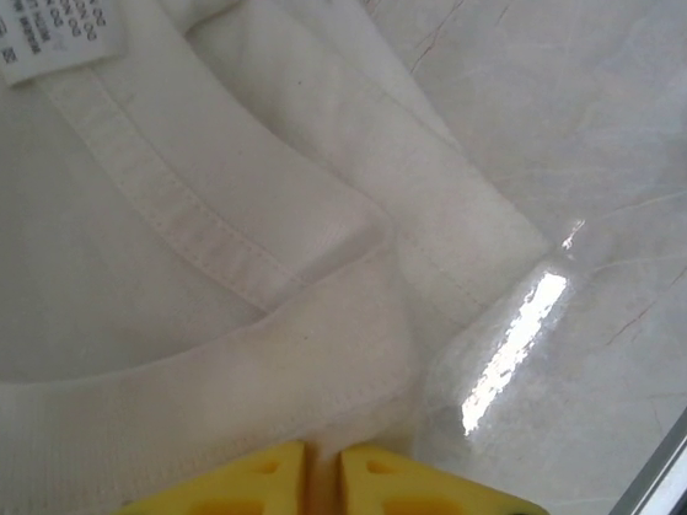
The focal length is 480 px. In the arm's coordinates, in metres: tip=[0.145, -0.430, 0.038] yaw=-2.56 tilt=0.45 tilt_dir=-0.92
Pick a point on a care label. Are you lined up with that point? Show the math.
Care label: pixel (39, 31)
Spot straight below the gripper: (322, 468)
Error right in the image ≈ -0.058 m
Error up in the image ≈ 0.088 m
Image right, in the arm's axes = (cos(yaw), sin(yaw)) = (cos(-2.56), sin(-2.56)) = (-0.836, -0.549)
Image up, in the arm's axes = (-sin(yaw), cos(yaw)) = (0.549, -0.836)
Move = error right × image right + error up × image up = -0.058 × (-0.836, -0.549) + 0.088 × (0.549, -0.836) = (0.097, -0.042) m
Goal = tip + move = (0.145, -0.430) + (0.097, -0.042) = (0.242, -0.472) m
Length of the move = √(0.097² + (-0.042)²) = 0.106 m
Lined up (within 0.02 m)? 0.106 ≥ 0.02, so no
